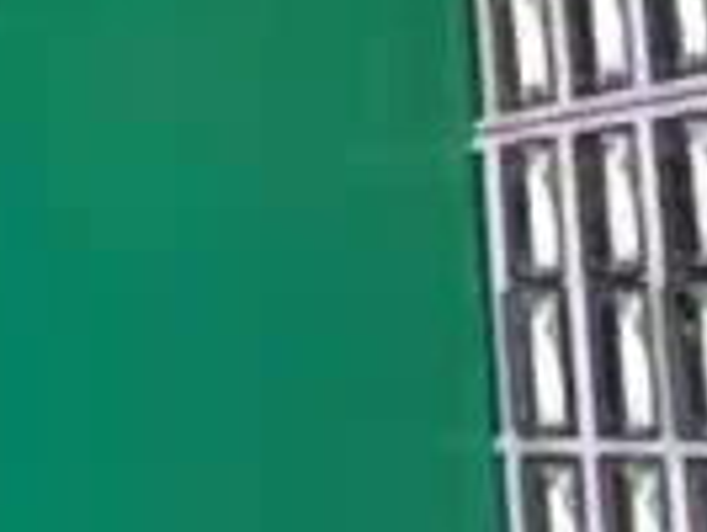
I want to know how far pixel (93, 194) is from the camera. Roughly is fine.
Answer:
~416 mm.
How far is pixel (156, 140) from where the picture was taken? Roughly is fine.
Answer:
~445 mm.
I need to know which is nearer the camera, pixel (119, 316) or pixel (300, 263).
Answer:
Pixel (119, 316).
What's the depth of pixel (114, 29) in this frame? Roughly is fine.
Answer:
~431 mm.
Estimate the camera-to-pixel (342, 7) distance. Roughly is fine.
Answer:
~556 mm.
